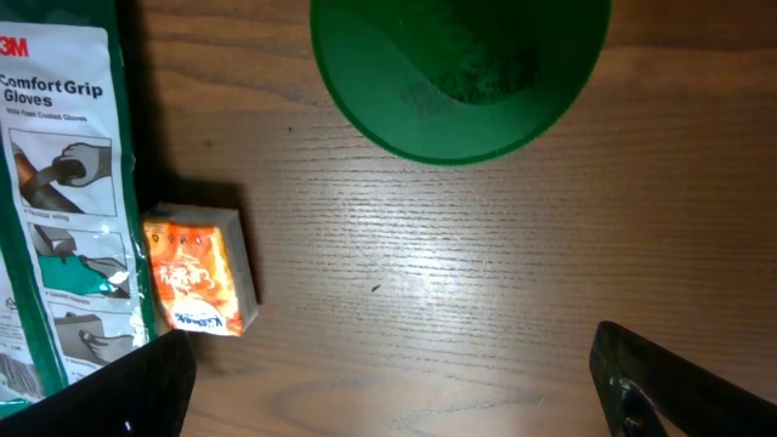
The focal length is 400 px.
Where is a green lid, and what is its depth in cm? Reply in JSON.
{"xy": [454, 74], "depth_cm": 9.2}
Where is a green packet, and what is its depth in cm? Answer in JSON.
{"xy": [77, 305], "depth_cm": 21.4}
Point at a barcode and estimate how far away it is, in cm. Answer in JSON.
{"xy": [20, 372], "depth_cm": 25.1}
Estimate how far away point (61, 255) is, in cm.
20.4
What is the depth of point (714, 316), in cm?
19.9
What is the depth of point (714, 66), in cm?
15.2
